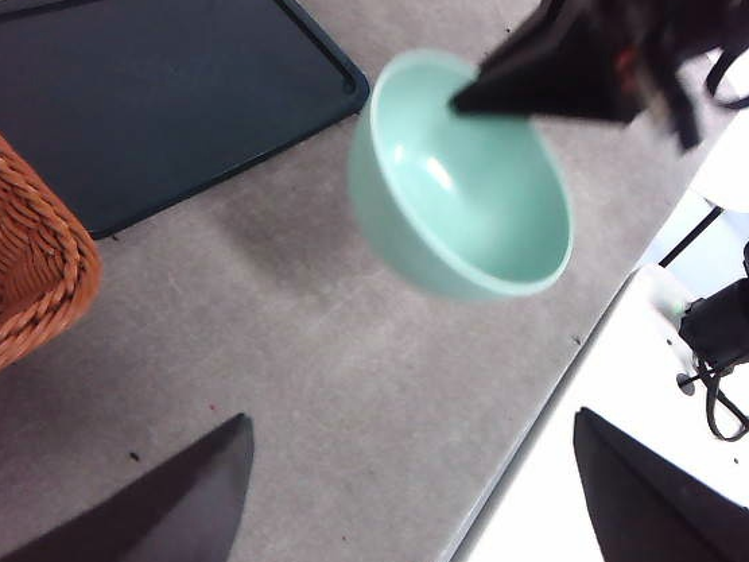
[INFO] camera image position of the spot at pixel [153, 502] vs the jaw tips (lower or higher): lower
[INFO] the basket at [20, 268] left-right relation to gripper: left
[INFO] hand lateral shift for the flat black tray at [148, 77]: 17.4cm to the left
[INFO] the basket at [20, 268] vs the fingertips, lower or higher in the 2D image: higher
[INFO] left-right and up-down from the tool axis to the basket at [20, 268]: 17.9cm to the left, 2.1cm down
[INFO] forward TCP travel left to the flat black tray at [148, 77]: 31.5cm
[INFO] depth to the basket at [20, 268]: 27.8cm
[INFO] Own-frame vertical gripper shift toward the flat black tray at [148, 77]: up
